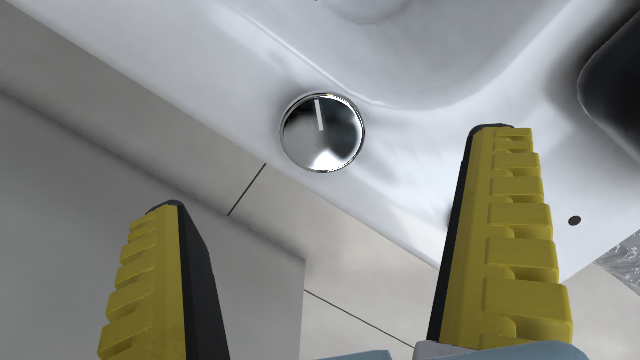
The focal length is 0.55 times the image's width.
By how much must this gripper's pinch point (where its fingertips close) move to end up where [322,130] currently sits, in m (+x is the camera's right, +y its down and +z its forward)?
(-0.001, -0.033, 0.054)

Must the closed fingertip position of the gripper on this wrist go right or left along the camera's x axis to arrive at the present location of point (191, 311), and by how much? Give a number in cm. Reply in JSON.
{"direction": "left", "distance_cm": 3.3}

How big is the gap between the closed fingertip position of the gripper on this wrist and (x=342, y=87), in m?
0.086

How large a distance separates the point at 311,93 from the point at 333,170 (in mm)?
46

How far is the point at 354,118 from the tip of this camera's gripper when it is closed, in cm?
6.6

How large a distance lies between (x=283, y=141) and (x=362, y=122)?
4.4 centimetres

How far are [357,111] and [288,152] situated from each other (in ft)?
0.145

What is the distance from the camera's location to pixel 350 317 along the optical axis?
84.7cm

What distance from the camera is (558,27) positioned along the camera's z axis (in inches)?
7.23

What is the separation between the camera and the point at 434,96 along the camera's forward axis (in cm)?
20.7

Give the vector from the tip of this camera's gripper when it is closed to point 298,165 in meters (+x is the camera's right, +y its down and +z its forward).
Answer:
(-0.014, -0.014, 0.065)

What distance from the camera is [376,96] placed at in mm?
207

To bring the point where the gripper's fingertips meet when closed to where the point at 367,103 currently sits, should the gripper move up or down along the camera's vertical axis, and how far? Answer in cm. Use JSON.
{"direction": "up", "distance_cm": 5.0}

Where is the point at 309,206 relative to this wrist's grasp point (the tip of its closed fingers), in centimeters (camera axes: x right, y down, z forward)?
(-2.2, 4.5, 55.7)

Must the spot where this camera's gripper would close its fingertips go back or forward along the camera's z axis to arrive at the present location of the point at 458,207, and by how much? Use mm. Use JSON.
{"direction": "back", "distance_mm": 48}

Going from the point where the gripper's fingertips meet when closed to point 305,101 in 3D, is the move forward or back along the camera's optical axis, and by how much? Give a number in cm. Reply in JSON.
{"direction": "forward", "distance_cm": 4.6}

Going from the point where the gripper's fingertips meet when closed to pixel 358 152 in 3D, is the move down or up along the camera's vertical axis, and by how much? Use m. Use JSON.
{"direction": "up", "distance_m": 0.022}

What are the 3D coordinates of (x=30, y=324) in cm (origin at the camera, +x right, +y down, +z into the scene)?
(-30.7, 15.3, 38.2)

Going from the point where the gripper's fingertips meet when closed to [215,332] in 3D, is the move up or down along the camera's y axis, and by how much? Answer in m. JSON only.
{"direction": "down", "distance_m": 0.035}

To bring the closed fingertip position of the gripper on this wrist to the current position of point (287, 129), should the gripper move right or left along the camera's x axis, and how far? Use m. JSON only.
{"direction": "left", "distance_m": 0.020}
